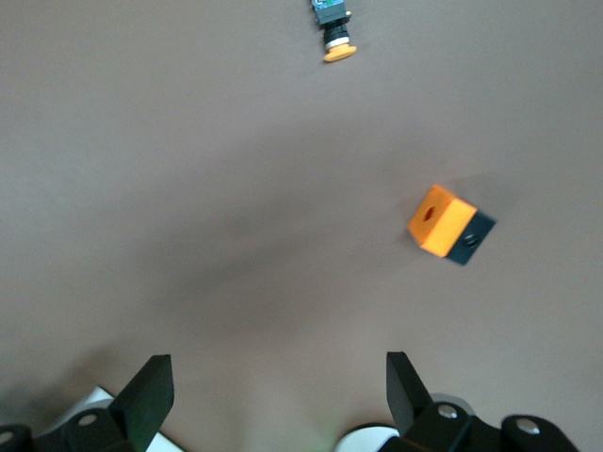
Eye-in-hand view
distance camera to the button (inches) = 16
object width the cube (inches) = 4
